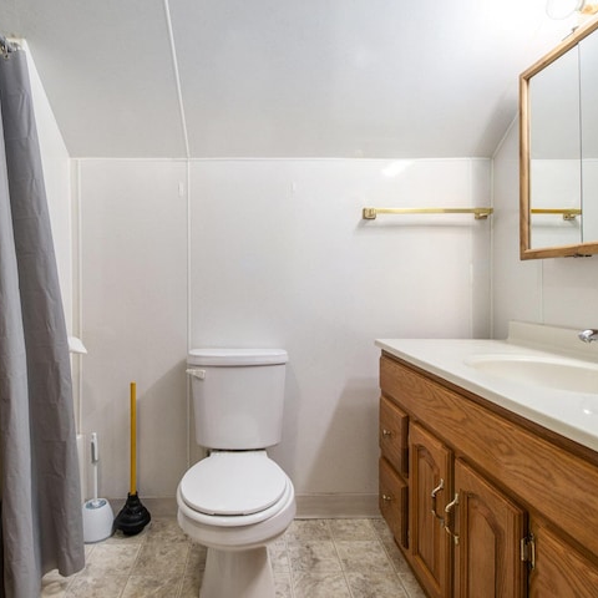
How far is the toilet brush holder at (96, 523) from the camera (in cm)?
156.2
